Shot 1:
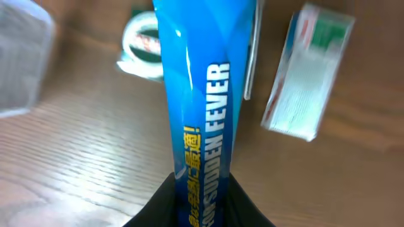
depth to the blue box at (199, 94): 57mm.
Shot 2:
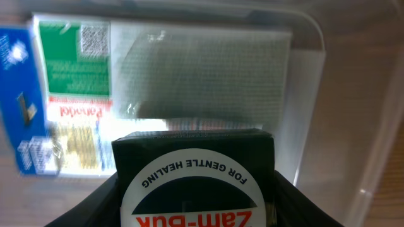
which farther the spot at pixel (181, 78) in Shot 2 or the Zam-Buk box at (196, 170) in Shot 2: The spot at pixel (181, 78) in Shot 2.
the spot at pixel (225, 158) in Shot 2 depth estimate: 71mm.
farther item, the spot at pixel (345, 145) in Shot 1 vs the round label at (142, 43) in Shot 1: The spot at pixel (345, 145) in Shot 1.
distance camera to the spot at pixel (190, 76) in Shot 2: 156mm.
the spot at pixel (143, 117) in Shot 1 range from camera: 225mm.
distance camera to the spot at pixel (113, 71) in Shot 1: 219mm.
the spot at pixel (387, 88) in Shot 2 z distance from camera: 165mm.
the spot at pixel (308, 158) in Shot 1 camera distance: 234mm.
